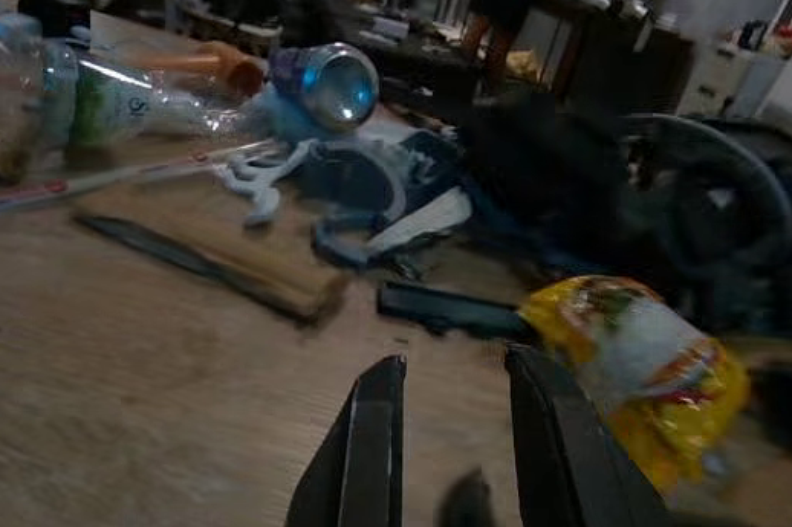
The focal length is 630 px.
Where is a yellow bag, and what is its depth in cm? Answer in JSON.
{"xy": [639, 367], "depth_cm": 25.1}
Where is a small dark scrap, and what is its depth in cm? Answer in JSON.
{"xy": [464, 520], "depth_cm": 21.0}
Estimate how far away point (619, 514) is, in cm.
7.0
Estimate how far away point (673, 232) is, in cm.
32.9
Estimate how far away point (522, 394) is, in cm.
9.7
